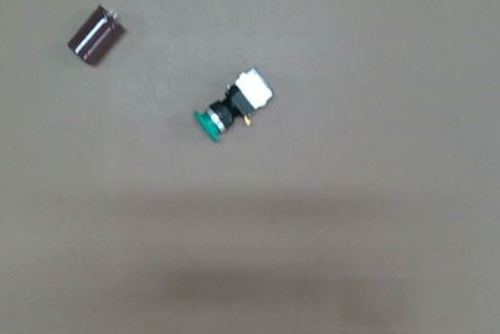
> What horizontal direction, left or right, takes the dark cylinder to the green-capped button in this picture?
right
> Picture-wise, does getting the dark cylinder to the green-capped button require moving it down or up?
down
